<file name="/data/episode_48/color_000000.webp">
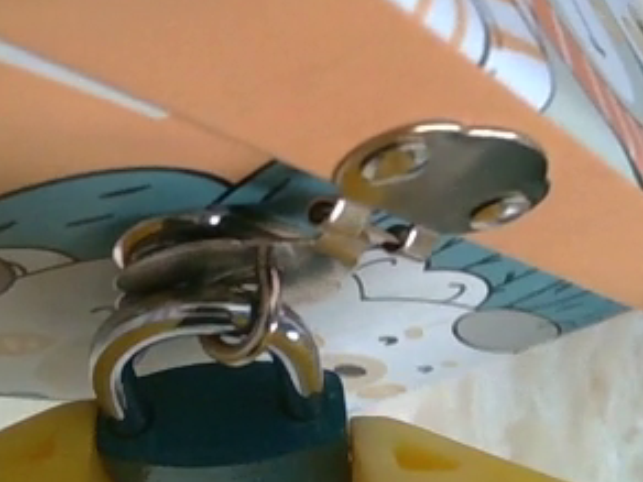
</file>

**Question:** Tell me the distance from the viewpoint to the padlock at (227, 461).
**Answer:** approx. 8 cm

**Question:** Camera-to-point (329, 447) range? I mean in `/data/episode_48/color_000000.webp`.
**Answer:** approx. 9 cm

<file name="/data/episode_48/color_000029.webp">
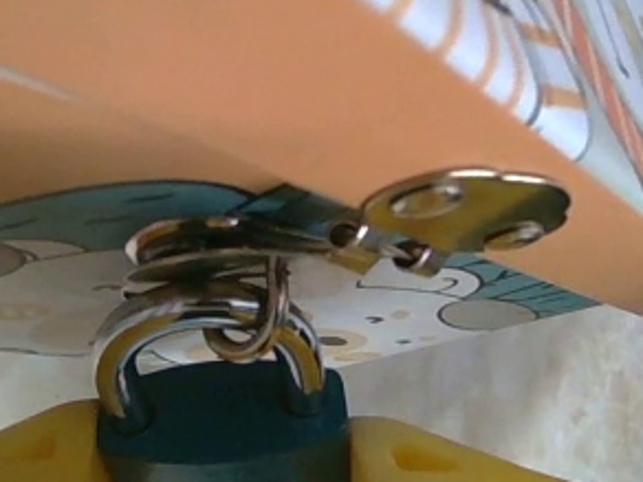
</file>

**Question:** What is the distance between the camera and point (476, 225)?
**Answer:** approx. 7 cm

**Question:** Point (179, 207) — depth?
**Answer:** approx. 7 cm

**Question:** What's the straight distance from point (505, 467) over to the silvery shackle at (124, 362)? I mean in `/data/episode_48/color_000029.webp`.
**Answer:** approx. 4 cm

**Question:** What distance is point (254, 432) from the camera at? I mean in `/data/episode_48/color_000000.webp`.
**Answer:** approx. 8 cm

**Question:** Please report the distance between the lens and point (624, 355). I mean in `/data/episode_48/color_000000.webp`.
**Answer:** approx. 43 cm

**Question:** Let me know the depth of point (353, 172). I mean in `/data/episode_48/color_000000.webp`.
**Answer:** approx. 7 cm

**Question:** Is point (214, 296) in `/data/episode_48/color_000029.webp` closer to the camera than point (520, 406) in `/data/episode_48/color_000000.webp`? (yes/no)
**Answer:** yes

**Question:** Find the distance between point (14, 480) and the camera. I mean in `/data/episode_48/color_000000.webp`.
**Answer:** approx. 7 cm

